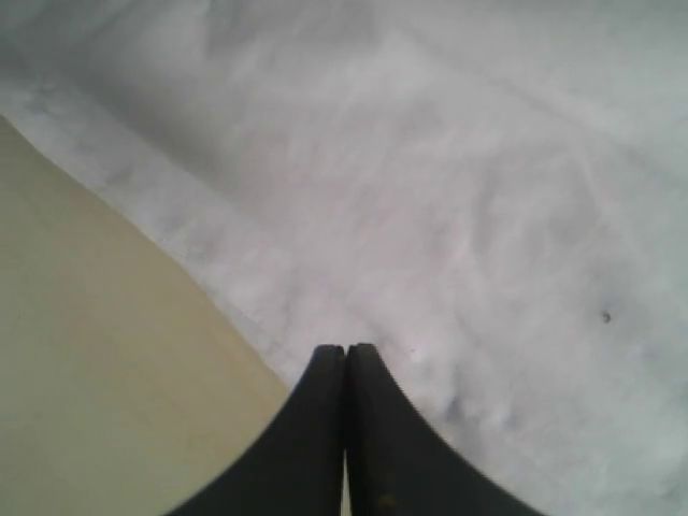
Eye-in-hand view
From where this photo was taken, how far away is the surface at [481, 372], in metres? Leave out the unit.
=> 0.182
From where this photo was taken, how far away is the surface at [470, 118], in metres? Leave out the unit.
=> 0.166
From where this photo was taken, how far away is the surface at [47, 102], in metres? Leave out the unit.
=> 0.207
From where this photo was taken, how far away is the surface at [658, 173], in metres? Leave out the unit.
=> 0.160
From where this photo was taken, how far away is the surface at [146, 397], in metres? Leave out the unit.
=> 0.220
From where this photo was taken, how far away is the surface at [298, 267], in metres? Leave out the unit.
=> 0.189
